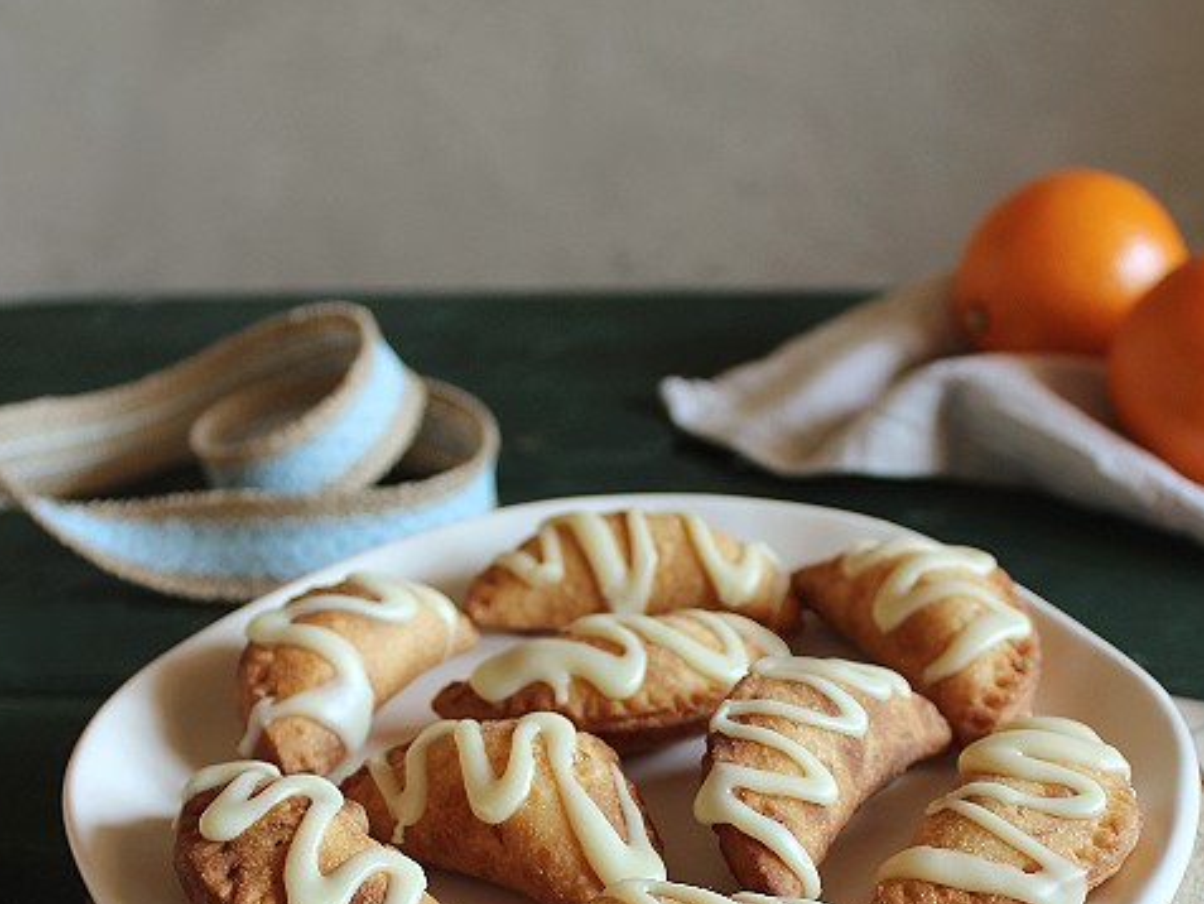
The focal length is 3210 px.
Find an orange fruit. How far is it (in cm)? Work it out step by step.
Position in the image: (1061, 263)
Endpoints: (957, 319), (1162, 208)
Size in pixels = sqrt((1162 - 957)**2 + (319 - 208)**2) = 233 px
Physical size ~ 7.2 cm
Depth = focal length * physical size / size in pixels = 3210 * 7.2 / 233 = 99.2 cm
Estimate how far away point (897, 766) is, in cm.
72.9
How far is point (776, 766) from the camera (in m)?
0.699
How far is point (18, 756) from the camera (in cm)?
82.4
